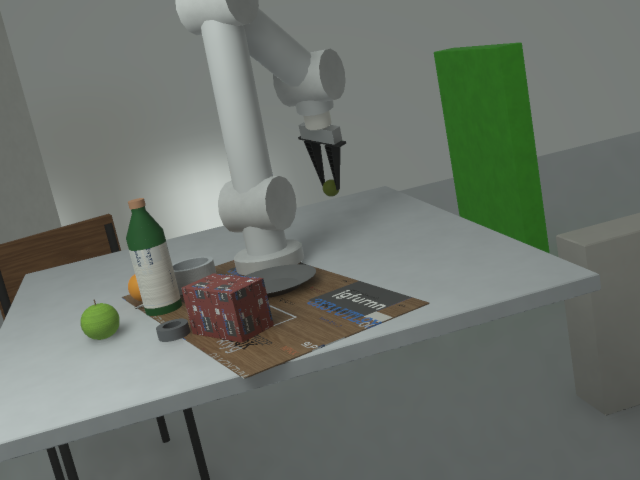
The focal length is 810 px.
range to the spot at pixel x=219, y=236: 2.04 m.
the box located at x=228, y=307 camera distance: 1.26 m.
distance camera to the bottle located at x=151, y=262: 1.46 m.
the spot at pixel x=421, y=349 depth: 3.25 m.
the plate located at x=284, y=278 depth (from camera): 1.54 m.
3D dist the box located at x=228, y=307 to the bottle located at x=151, y=262: 0.27 m.
range the plate located at x=284, y=278 to the spot at pixel x=421, y=349: 1.81 m.
the spot at pixel x=463, y=337 vs the spot at pixel x=195, y=473 closest: The spot at pixel x=195, y=473.
